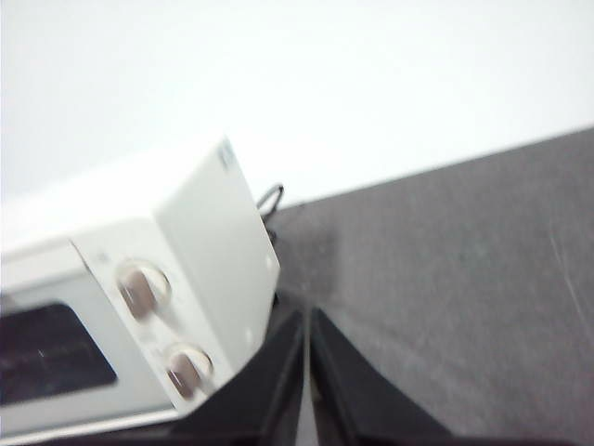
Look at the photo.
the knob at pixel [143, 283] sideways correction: Left 109 mm
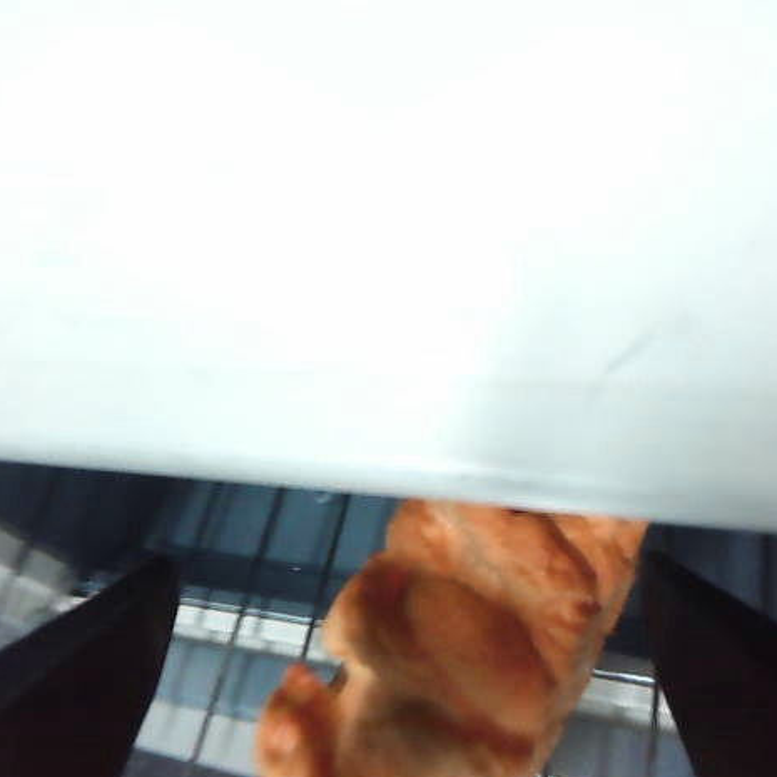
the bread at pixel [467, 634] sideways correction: Right 11 mm
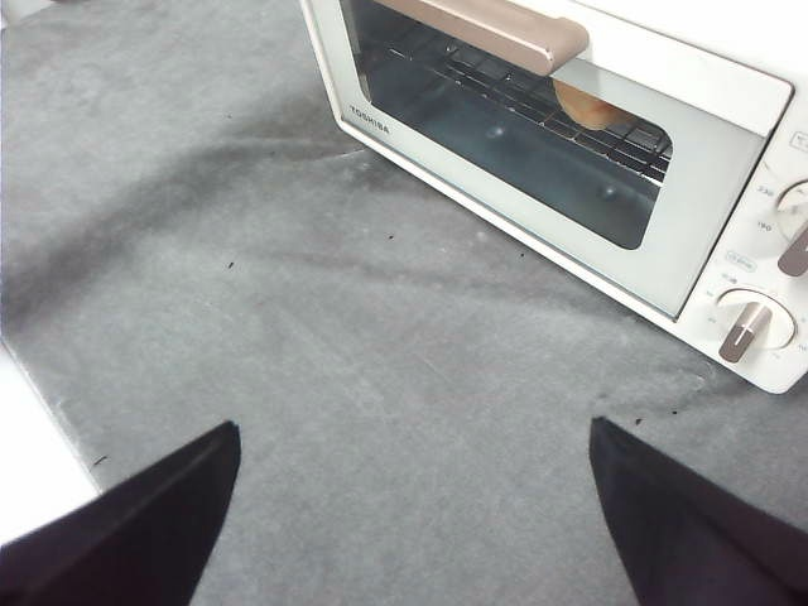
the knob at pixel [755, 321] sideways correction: Right 157 mm
